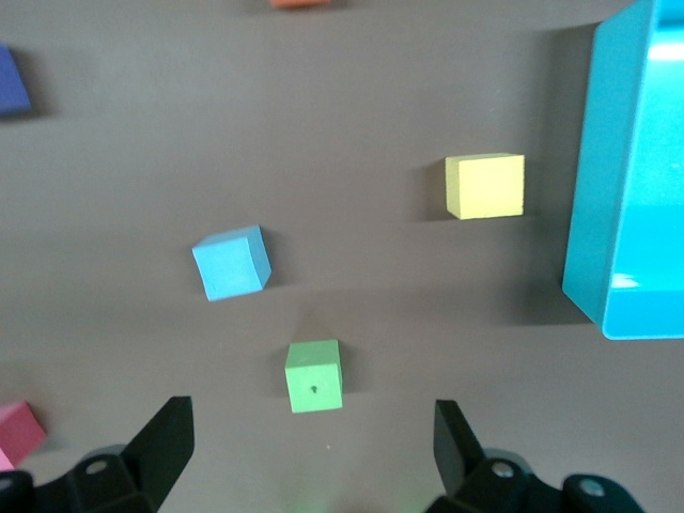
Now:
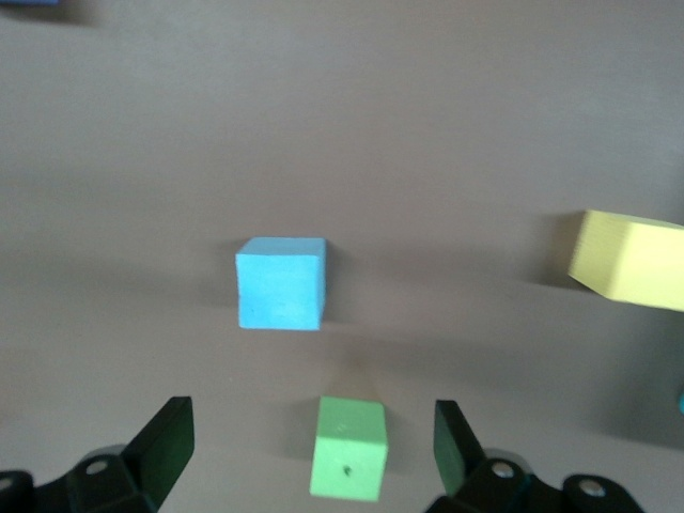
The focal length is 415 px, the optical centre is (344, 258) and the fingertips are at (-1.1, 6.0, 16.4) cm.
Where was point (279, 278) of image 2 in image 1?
[225, 258]
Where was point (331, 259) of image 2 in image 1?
[267, 238]
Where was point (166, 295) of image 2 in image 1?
[156, 294]
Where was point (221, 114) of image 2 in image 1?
[162, 155]
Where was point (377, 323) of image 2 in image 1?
[314, 278]
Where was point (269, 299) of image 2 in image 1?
[223, 275]
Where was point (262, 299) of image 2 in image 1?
[218, 277]
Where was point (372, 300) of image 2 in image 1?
[306, 262]
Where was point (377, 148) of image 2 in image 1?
[279, 149]
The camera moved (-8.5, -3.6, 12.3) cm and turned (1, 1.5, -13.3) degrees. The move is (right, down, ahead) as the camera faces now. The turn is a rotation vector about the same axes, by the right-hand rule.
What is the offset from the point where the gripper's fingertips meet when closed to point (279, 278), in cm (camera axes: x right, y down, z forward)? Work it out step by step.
In image 1: (225, 258)
Lens distortion: small
Without the rotation = (225, 258) rotated by (-1, -1.5, 13.3) degrees = (216, 236)
Shift in x = 216 - 279 = -63 px
Pixels from centre = 216 - 344 = -128 px
Depth = (focal length * move right - pixels from centre * move ahead) / shift = (415 * (-8.5) - (-128) * 12.3) / (-63) = (-3527.5 - (-1574.4)) / (-63) = -1953.1 / (-63) = 31.0 cm
Right of the camera = (x - centre x) * depth / focal length = (279 - 344) * 31.0 / 415 = -4.9 cm
Down from the camera = (y - centre y) * depth / focal length = (278 - 258) * 31.0 / 415 = 1.5 cm
Offset = (right, down, depth) - fingertips = (-4.9, 1.5, 31.0) - (-1.1, 6.0, 16.4) = (-3.8, -4.5, 14.6) cm
Would the fingertips close on that exact spot? no
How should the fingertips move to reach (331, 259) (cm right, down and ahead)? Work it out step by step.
In image 1: (267, 238)
Lens distortion: small
Without the rotation = (267, 238) rotated by (-1, -1.5, 13.3) degrees = (262, 227)
Shift in x = 262 - 331 = -69 px
Pixels from centre = 262 - 344 = -82 px
Depth = (focal length * move right - pixels from centre * move ahead) / shift = (415 * (-8.5) - (-82) * 12.3) / (-69) = (-3527.5 - (-1008.6)) / (-69) = -2518.9 / (-69) = 36.5 cm
Right of the camera = (x - centre x) * depth / focal length = (331 - 344) * 36.5 / 415 = -1.1 cm
Down from the camera = (y - centre y) * depth / focal length = (259 - 258) * 36.5 / 415 = 0.1 cm
Offset = (right, down, depth) - fingertips = (-1.1, 0.1, 36.5) - (-1.1, 6.0, 16.4) = (0.0, -5.9, 20.1) cm
Would the fingertips close on that exact spot? no
